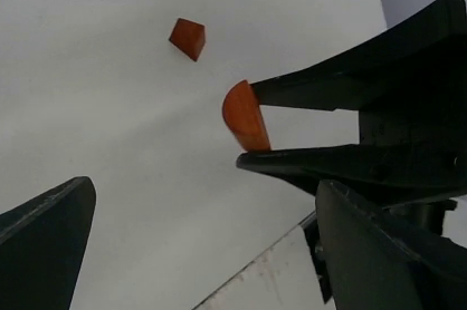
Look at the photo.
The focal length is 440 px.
What's the grasp width for the small wedge block (cm)? Leave out the unit.
3.4
